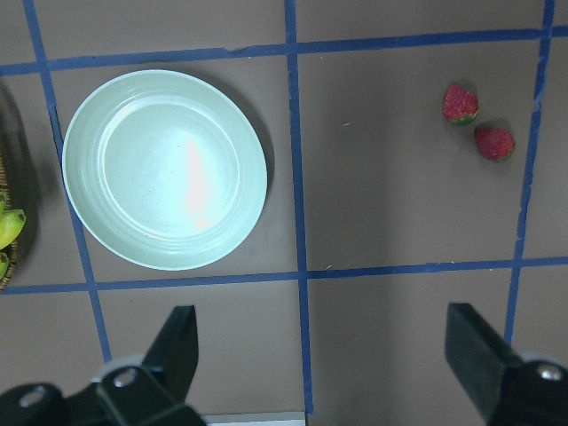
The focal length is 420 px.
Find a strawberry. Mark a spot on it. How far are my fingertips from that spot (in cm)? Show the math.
Where the fingertips would meet: pixel (321, 312), depth ≈ 15.9 cm
Strawberry: pixel (460, 108), depth ≈ 38.2 cm
Ahead = object depth - fingertip depth = 38.2 - 15.9 = 22.3 cm
Right of the fingertips ≈ 14.4 cm
Down from the fingertips ≈ -13.4 cm
Distance = √(ahead² + right² + down²) = √(22.3² + 14.4² + (-13.4)²) = 29.7 cm
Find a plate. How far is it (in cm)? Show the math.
Position in the image: (164, 164)
Edge pixels: (89, 95), (238, 244)
Apparent size = √((238 - 89)² + (244 - 95)²) = 211 px
Physical size ≈ 19.8 cm
Depth = focal length × physical size / apparent size = 420 × 19.8 / 211 = 39.4 cm
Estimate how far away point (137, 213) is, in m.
0.436
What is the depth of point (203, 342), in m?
0.494
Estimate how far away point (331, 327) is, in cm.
48.8
